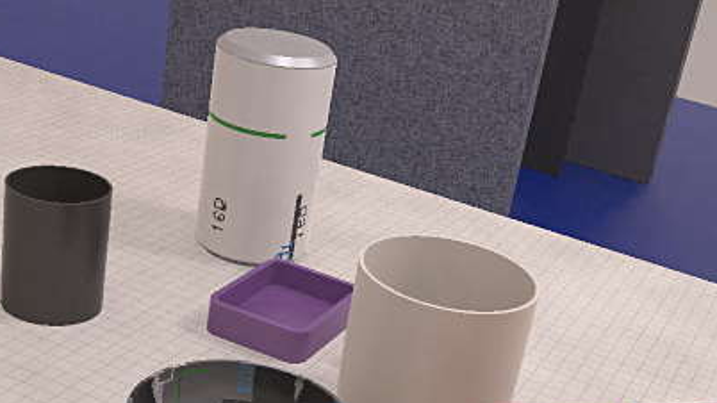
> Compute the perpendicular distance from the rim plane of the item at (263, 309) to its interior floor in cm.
1.4
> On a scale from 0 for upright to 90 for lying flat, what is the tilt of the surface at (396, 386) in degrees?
1
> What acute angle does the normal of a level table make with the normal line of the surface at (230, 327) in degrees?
90
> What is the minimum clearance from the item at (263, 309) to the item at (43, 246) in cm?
5.3
